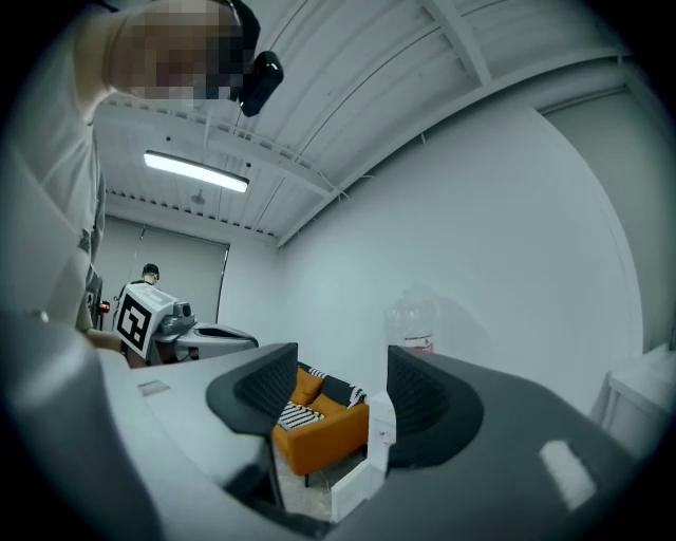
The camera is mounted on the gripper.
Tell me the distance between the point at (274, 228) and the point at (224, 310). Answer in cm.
175
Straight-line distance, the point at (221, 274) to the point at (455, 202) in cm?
353
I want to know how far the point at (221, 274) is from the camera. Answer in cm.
259
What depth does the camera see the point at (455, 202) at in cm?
94
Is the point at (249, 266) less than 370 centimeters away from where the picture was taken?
yep
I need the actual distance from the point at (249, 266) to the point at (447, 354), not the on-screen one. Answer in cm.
317
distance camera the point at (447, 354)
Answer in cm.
80
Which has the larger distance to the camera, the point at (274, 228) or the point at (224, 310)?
point at (274, 228)
